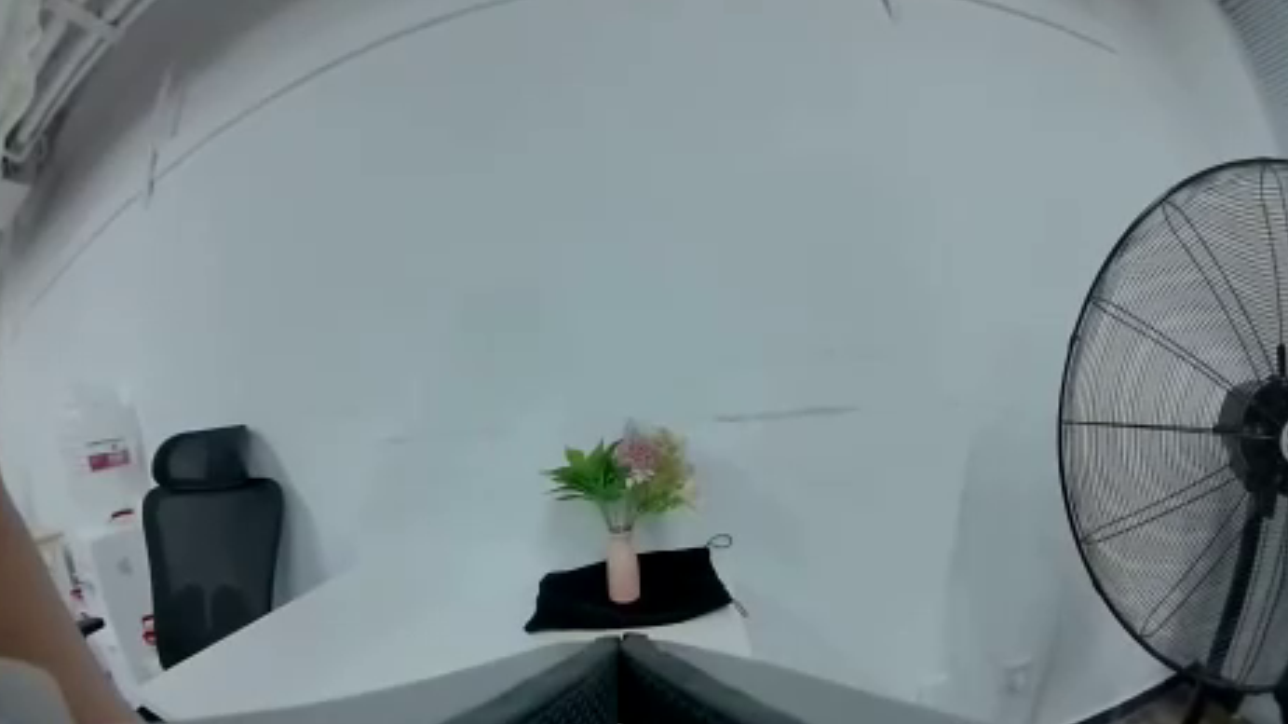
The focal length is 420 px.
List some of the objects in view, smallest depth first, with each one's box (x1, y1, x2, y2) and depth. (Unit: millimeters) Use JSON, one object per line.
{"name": "pink vase with flowers", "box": [545, 425, 696, 607], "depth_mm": 636}
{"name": "black cloth bag", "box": [525, 545, 735, 632], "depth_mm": 740}

